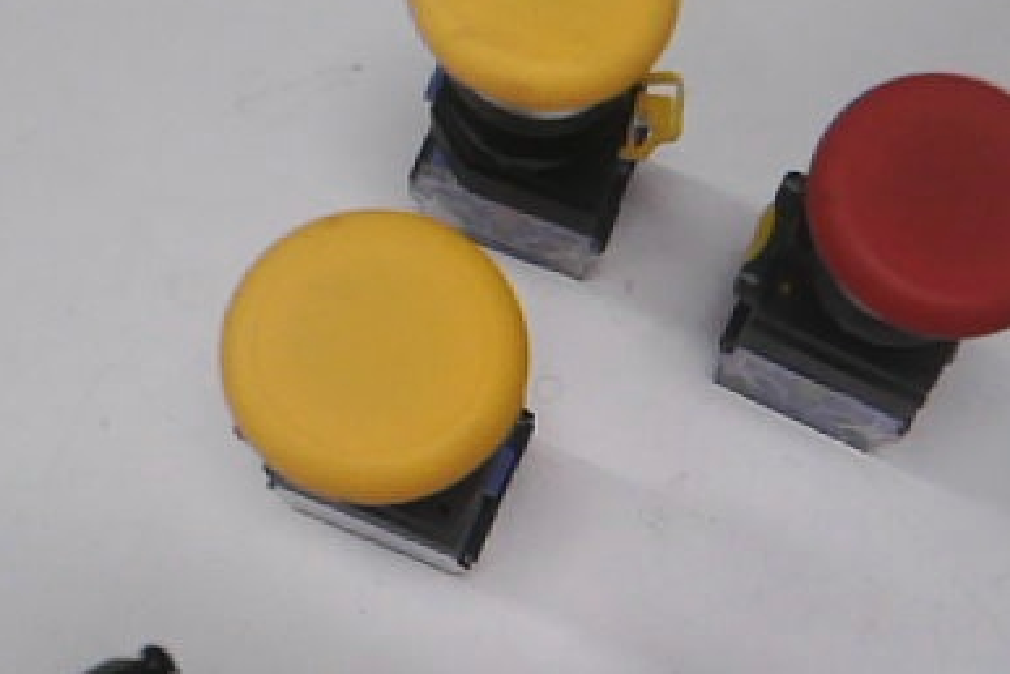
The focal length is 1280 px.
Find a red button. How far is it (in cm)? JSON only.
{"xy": [940, 194], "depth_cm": 17.4}
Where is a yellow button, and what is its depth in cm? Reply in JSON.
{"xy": [371, 359], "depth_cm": 15.8}
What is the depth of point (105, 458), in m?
0.23
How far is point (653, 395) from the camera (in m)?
0.24
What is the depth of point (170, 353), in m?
0.23
